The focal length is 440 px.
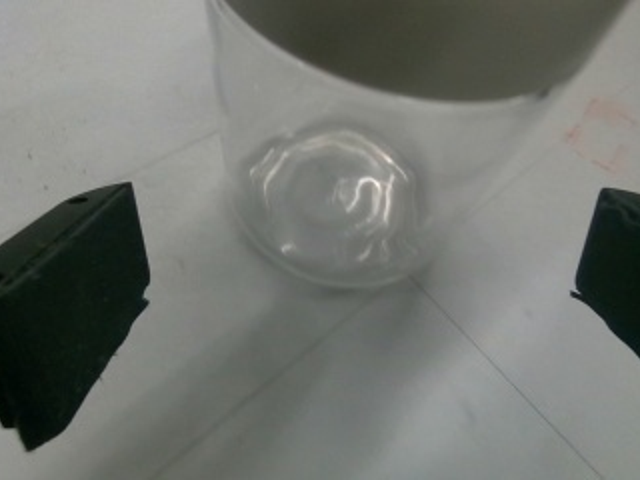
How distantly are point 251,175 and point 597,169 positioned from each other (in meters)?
0.157

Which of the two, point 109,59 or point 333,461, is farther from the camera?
point 109,59

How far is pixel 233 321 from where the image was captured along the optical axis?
5.61 inches

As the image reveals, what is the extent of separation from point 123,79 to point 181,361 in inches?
4.94

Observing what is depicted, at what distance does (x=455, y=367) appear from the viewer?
0.468 ft

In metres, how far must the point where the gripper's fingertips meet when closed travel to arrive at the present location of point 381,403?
0.062

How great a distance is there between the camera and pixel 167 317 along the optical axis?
14.1 cm

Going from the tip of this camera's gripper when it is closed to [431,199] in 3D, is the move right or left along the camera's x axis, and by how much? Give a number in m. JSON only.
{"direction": "right", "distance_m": 0.036}

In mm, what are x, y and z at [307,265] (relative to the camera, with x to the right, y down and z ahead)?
(-4, 9, 154)

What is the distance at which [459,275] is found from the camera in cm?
15.9

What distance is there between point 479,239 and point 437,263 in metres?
0.022

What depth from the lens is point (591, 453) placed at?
134 millimetres

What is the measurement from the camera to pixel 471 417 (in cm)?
13.5

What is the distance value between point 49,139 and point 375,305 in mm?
138

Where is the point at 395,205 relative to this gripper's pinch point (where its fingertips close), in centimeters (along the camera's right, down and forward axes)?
(2.1, -0.9, 6.4)

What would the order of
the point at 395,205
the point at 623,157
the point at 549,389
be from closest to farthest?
the point at 549,389
the point at 395,205
the point at 623,157

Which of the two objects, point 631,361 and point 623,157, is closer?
point 631,361

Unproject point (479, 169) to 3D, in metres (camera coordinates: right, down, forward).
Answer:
(0.069, -0.031, 0.186)

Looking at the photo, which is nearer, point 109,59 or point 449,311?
point 449,311

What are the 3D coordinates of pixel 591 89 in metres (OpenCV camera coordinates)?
(0.143, -0.080, 0.222)

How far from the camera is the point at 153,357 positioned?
0.134 m

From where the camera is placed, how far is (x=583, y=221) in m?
0.178

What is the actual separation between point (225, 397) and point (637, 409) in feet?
0.450

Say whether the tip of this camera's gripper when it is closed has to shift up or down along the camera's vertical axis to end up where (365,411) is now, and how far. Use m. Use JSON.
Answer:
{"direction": "down", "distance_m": 0.057}

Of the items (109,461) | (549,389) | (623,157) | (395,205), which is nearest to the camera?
(109,461)

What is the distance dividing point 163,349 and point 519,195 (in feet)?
0.492

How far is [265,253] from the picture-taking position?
15.5 centimetres
